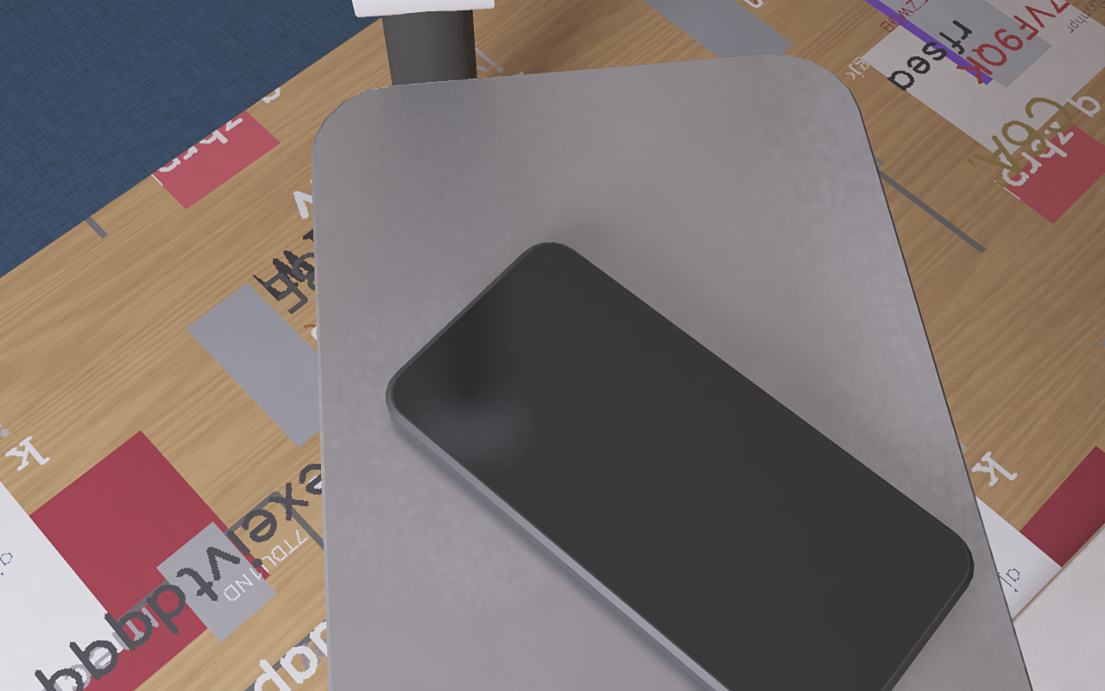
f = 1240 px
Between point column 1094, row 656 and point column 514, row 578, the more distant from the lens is point column 1094, row 656.
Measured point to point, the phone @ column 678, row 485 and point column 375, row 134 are 6 inches apart.
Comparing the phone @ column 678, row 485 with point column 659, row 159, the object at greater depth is point column 659, row 159.
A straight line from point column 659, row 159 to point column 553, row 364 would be 3 inches long.
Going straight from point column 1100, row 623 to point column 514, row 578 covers 13 inches.
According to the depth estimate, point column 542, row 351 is 13 inches from the camera.
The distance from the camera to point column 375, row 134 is 15 inches.
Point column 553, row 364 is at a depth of 13 inches.
